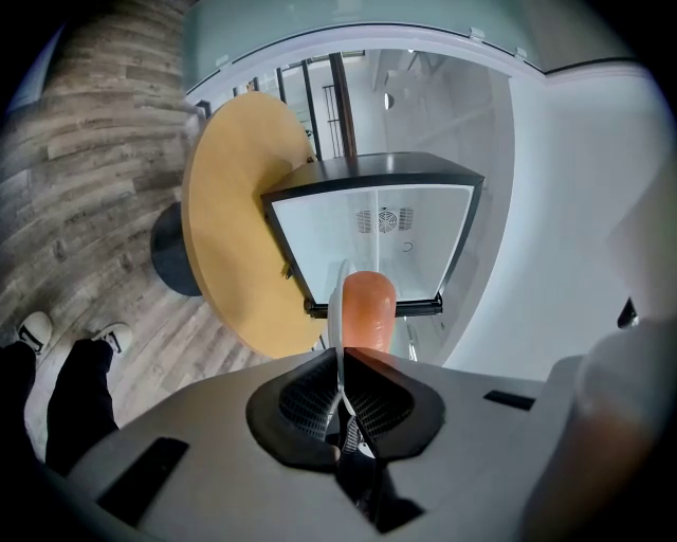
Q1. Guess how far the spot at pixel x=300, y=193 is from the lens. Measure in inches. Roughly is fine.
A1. 11 in

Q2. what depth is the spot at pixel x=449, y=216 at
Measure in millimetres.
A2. 333 mm

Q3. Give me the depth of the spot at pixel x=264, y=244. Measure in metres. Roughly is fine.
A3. 0.35 m

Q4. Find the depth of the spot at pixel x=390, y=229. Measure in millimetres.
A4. 549 mm

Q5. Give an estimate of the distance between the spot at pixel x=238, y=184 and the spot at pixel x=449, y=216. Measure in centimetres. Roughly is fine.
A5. 47 cm

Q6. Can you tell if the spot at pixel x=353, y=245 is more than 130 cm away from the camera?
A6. no

